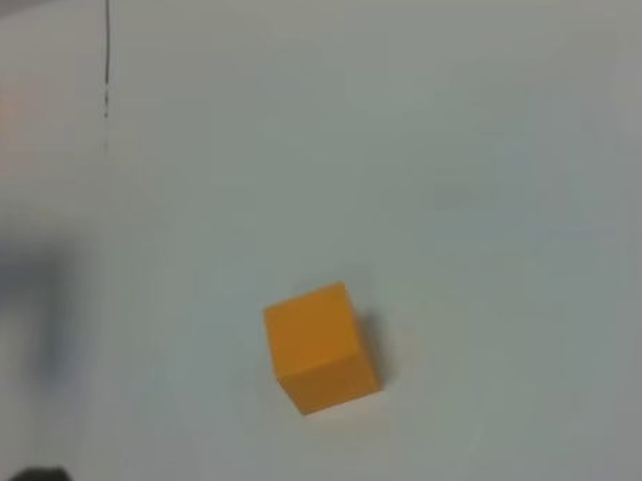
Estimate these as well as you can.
**Question:** If I'm looking through this camera, how far away is pixel 26,249? Give it in centimeters. Roughly is fine. Reply in plain English.
**Answer:** It's roughly 52cm from the lens.

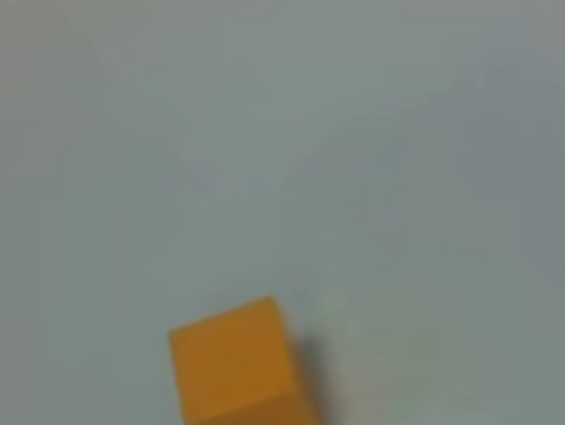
**Question:** If I'm looking through this camera, how far away is pixel 522,29? Give it in centimeters. Roughly is fine. Reply in plain English.
**Answer:** It's roughly 53cm from the lens.

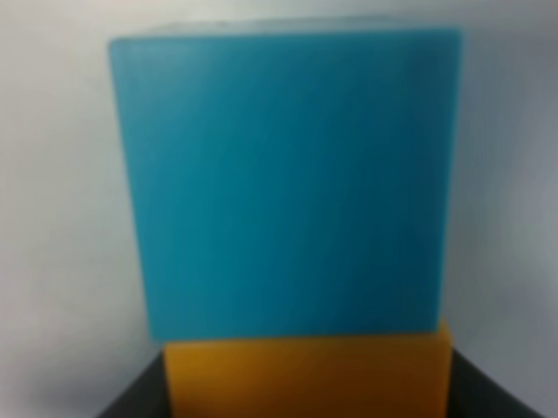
**Question:** If I'm looking through this camera, how far away is pixel 248,286? Give it in centimeters. Roughly is fine. Reply in plain English.
**Answer:** It's roughly 9cm from the lens.

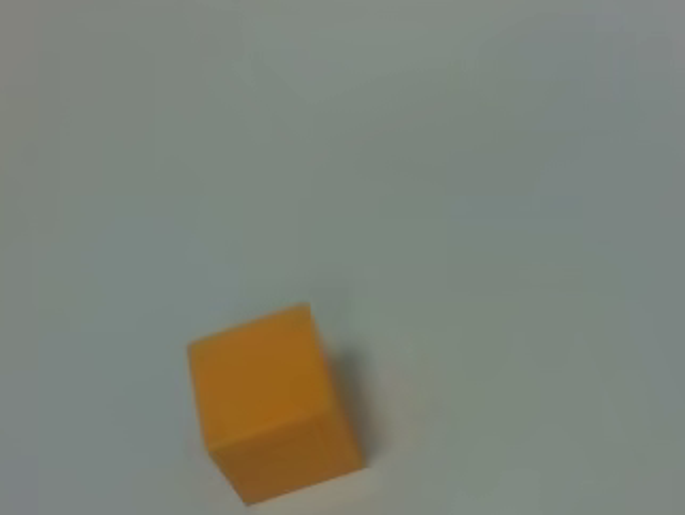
**Question:** If I'm looking through this camera, how far away is pixel 162,496? Give it in centimeters. Roughly is fine. Reply in plain English.
**Answer:** It's roughly 42cm from the lens.

